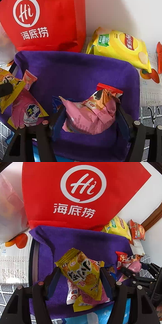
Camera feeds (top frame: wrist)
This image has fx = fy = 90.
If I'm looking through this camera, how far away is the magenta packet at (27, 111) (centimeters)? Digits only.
11.4
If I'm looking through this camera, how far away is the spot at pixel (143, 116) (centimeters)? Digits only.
13.7
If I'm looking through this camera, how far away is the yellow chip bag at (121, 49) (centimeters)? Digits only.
18.2
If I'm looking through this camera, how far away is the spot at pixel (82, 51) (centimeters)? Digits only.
22.9
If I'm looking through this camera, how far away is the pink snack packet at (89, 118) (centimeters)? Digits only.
9.0
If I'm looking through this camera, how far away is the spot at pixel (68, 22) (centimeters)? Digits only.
13.0
